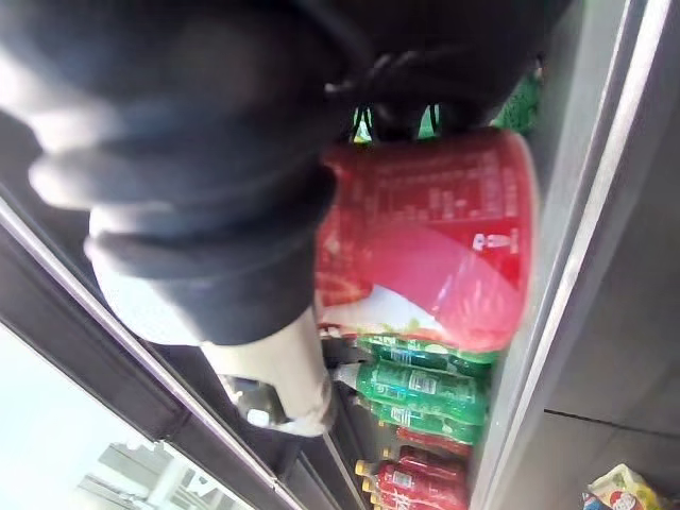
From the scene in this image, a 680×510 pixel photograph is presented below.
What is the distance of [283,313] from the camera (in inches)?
2.90

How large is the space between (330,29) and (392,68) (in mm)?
21

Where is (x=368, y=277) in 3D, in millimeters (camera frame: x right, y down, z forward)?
(10, 3, 90)

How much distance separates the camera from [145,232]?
0.056 metres

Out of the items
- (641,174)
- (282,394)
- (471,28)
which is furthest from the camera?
(641,174)

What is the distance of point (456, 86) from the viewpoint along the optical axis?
72 millimetres

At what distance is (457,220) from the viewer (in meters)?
0.082

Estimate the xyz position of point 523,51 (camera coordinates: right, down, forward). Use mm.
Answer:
(40, -45, 67)

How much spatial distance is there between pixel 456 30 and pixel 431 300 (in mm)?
59

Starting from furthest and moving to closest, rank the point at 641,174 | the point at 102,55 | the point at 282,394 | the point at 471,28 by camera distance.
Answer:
the point at 641,174 → the point at 282,394 → the point at 471,28 → the point at 102,55

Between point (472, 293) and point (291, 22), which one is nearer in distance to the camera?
point (291, 22)

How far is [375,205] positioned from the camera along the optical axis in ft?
0.286

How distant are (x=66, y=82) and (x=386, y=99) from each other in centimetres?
6.0

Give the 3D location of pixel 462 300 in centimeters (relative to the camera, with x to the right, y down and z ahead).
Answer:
(3.3, 0.9, 8.2)

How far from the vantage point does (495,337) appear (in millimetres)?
83

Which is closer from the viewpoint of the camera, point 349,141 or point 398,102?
point 398,102

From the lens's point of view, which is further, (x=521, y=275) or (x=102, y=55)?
(x=521, y=275)

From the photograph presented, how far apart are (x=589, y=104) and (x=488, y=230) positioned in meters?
0.090

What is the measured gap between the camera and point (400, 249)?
0.086m

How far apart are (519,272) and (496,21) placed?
0.053m

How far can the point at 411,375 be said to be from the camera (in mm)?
477

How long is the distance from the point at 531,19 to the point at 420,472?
0.690 m

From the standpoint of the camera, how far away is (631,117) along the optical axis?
0.371ft
